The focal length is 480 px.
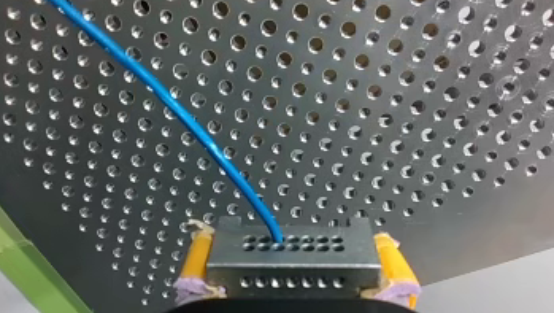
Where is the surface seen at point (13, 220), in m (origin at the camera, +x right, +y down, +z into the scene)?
(-0.194, 0.047, 0.357)

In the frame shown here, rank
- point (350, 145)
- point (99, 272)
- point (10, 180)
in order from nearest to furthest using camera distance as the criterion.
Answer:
point (350, 145)
point (10, 180)
point (99, 272)

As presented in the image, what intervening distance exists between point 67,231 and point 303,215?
0.580 feet

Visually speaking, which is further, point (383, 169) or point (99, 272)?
point (99, 272)

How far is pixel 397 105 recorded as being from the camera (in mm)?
288

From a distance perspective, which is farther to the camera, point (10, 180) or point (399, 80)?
point (10, 180)

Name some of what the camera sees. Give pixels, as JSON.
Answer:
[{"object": "metal connector", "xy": [291, 242]}]

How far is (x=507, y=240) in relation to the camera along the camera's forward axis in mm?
326

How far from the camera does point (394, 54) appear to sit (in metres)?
0.274

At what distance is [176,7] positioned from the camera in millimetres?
274

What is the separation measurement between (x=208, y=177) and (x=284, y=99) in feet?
0.253

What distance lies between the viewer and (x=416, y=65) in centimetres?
27.6

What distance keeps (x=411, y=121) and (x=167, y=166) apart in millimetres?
161

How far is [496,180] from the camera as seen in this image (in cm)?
30.6

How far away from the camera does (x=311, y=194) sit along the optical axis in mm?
323

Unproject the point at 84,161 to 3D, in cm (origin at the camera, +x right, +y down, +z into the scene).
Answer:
(-13.0, 0.3, 32.7)

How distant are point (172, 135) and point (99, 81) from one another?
0.054 m

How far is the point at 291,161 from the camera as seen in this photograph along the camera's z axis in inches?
12.30
